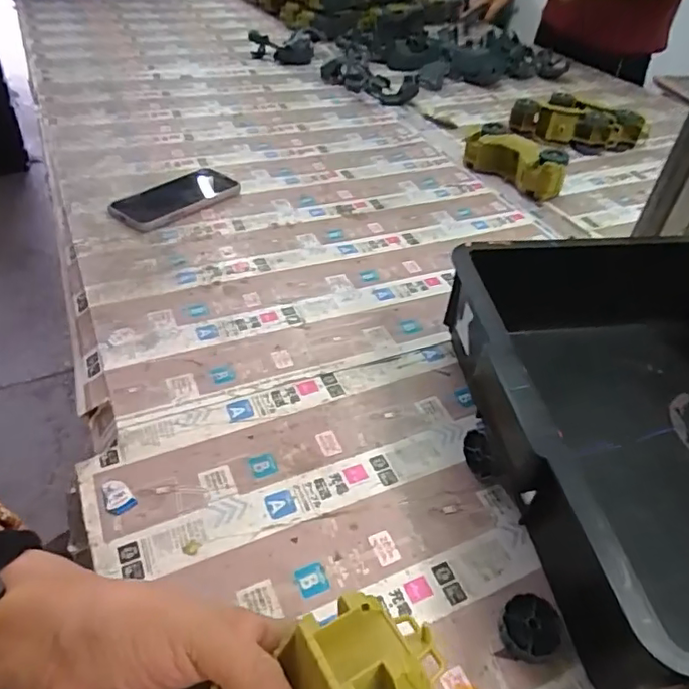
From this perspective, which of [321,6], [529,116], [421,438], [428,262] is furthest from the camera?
[321,6]

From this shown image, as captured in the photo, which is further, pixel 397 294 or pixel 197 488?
pixel 397 294

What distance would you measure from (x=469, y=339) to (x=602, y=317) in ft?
0.52

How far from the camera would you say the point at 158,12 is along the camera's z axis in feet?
4.94

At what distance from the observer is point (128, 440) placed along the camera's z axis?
440 millimetres

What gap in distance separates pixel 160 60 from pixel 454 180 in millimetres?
744

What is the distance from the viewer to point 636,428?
1.621 feet

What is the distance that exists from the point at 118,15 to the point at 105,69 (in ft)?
1.40

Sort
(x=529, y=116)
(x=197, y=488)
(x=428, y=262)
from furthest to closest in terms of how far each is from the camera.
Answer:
(x=529, y=116) > (x=428, y=262) > (x=197, y=488)

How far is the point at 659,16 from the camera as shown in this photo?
1382 mm

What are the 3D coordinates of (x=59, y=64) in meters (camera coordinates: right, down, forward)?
(-0.558, -0.548, 1.099)

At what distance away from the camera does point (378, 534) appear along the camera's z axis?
1.309ft

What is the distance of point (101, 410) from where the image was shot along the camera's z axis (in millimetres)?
470

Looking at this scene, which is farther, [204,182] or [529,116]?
[529,116]

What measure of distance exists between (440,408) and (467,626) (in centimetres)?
18.1

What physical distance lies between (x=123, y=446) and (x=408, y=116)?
0.85m

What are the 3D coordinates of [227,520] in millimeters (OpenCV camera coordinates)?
(-83, 125, 397)

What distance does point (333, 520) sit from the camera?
15.90 inches

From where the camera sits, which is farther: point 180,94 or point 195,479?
point 180,94

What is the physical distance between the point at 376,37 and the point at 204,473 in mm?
1301

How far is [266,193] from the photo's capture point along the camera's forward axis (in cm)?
77.5

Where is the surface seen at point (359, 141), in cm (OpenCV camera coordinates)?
(2.5, -34.6, 95.5)

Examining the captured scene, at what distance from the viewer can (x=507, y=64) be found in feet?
4.27
